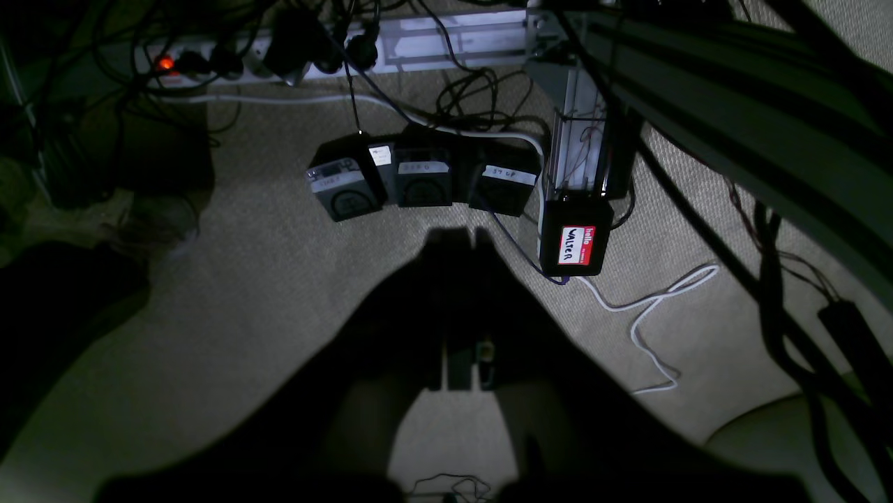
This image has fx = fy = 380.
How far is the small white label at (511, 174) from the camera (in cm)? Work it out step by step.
Physical size ≈ 8.1 cm
Endpoints: (484, 169), (535, 180)
Apparent size = √((535 − 484)² + (180 − 169)²) = 52 px
Depth = focal length × physical size / apparent size = 380 × 8.1 / 52 = 59.2 cm
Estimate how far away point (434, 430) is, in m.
1.048
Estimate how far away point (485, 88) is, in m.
0.544
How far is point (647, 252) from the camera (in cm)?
72.2
